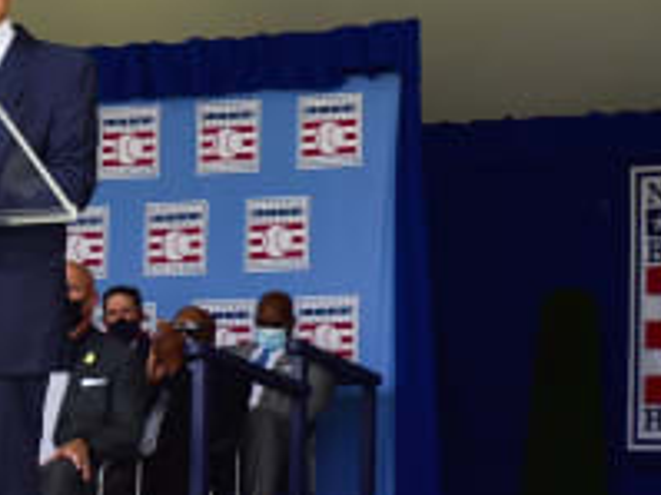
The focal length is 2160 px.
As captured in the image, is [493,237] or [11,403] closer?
[11,403]

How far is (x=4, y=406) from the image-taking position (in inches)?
131

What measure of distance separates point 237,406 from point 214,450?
0.49ft

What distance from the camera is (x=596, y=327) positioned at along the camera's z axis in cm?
764

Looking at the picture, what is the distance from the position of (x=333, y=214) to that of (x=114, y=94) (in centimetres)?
97

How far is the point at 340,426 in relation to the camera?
7113mm

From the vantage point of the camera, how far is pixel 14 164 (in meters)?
3.22

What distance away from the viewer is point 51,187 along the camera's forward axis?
123 inches

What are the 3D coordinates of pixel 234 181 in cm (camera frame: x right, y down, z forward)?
(-33, -23, 748)

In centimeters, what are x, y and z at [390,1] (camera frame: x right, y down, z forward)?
(23, -92, 813)

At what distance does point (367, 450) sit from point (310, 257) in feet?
2.53

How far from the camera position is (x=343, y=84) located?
7349 millimetres

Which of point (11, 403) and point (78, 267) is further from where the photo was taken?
point (78, 267)

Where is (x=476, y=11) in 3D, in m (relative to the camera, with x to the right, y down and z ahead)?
(0.55, -0.88, 8.07)

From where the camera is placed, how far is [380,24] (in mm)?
7268

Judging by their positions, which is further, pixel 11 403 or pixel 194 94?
pixel 194 94

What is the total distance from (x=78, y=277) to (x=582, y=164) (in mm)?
1988

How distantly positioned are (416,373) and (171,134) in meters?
1.28

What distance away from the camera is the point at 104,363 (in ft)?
20.3

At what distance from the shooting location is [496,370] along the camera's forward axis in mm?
7823

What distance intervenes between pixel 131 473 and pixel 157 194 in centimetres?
160
